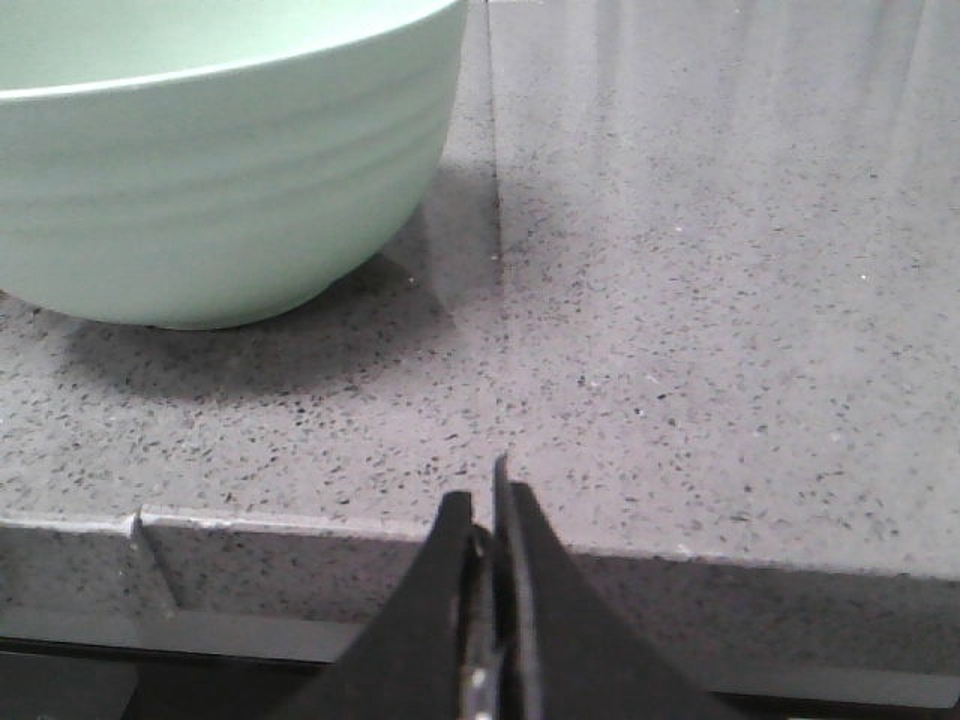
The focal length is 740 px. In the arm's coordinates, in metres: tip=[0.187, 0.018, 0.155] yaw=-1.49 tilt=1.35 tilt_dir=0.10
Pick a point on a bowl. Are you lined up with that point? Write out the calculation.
Bowl: at (212, 156)
Going straight down, the gripper lands at: (513, 713)
Offset right in the picture ~ -0.063 m
Offset up in the picture ~ 0.091 m
Picture right, in the arm's axes = (cos(yaw), sin(yaw)) = (cos(-1.49), sin(-1.49)) = (0.081, -0.997)
Picture up, in the arm's axes = (-sin(yaw), cos(yaw)) = (0.997, 0.081)
Move = offset right * picture right + offset up * picture up = -0.063 * (0.081, -0.997) + 0.091 * (0.997, 0.081) = (0.086, 0.070) m
New position = tip + move = (0.187, 0.018) + (0.086, 0.070) = (0.273, 0.088) m
Distance to move = sqrt(0.086**2 + 0.070**2) = 0.111 m
Lined up (within 0.02 m)? 0.111 >= 0.02, so no
